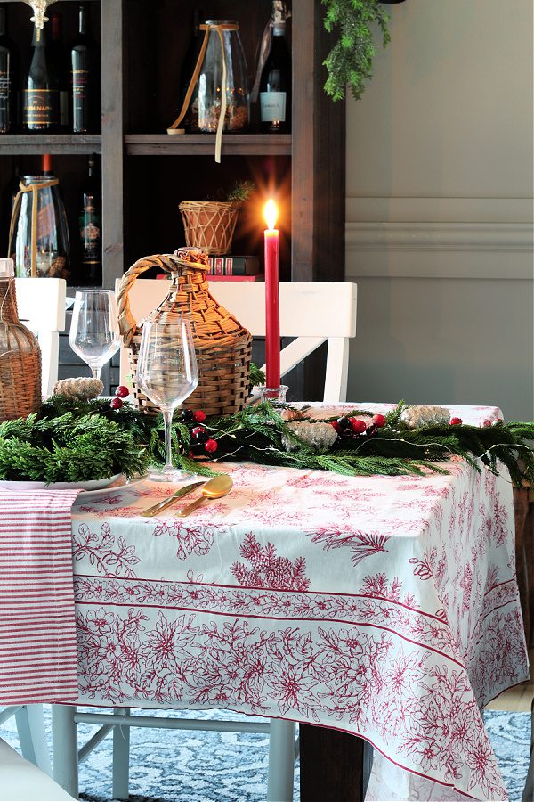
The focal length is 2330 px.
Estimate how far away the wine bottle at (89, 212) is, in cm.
631.2
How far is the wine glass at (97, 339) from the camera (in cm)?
418.5
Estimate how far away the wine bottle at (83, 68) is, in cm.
602.8
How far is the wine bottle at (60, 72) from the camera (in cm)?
622.5
